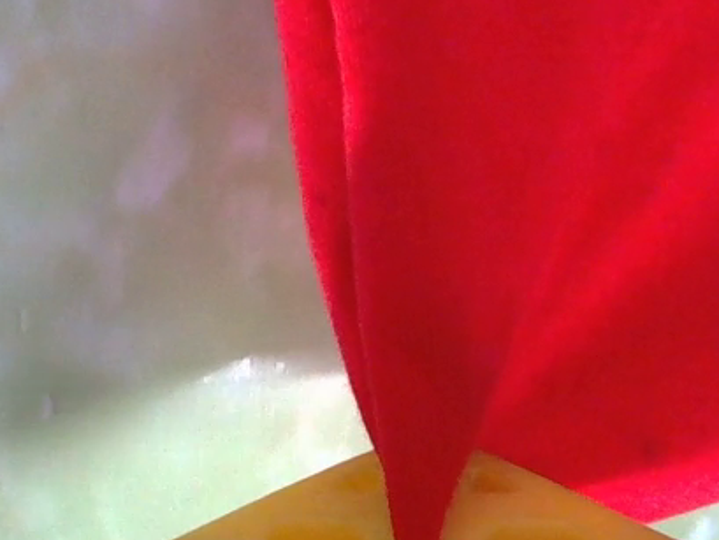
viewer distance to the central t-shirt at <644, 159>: 110 millimeters
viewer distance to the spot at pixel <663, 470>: 118 millimeters
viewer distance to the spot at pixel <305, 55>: 90 millimeters
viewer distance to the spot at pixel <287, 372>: 119 millimeters
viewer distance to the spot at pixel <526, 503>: 74 millimeters
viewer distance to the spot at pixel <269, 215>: 109 millimeters
